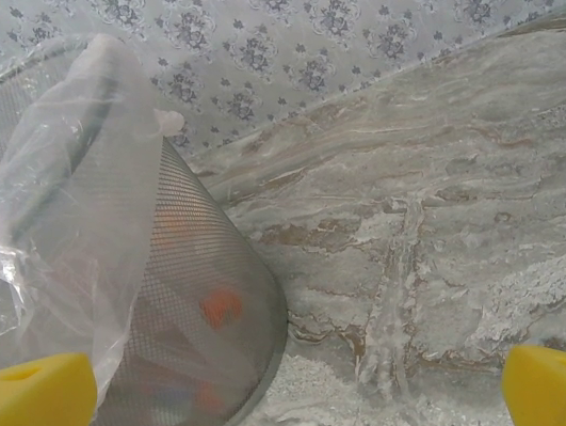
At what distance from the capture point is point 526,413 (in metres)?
0.09

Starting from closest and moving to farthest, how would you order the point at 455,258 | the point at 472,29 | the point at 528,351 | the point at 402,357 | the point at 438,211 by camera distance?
the point at 528,351 < the point at 402,357 < the point at 455,258 < the point at 438,211 < the point at 472,29

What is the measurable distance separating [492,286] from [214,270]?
23.3 cm

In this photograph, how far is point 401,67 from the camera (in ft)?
1.87

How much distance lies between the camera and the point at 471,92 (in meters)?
0.48

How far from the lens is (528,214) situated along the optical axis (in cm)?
37.0

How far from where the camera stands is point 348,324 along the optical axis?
386mm

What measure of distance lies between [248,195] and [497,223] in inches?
11.79

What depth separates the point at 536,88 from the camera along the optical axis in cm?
44.7

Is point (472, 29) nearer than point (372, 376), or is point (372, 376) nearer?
point (372, 376)

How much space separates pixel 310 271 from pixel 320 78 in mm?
295

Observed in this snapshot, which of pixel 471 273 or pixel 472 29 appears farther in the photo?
pixel 472 29

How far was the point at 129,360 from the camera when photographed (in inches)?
10.14

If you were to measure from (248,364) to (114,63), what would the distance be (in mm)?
252

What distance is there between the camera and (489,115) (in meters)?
0.45

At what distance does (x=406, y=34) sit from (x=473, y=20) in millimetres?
88

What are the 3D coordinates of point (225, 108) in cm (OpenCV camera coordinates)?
(-8.6, -15.6, 62.2)

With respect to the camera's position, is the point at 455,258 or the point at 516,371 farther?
the point at 455,258

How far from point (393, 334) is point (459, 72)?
1.131ft

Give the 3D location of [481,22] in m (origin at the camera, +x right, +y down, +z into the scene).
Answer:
(0.261, -0.250, 0.537)

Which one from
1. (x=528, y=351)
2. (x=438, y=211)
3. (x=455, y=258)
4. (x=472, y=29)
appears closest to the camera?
(x=528, y=351)

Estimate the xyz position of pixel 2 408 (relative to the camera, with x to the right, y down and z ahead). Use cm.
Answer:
(-4.6, 3.2, 6.8)

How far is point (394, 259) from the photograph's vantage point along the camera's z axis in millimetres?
403
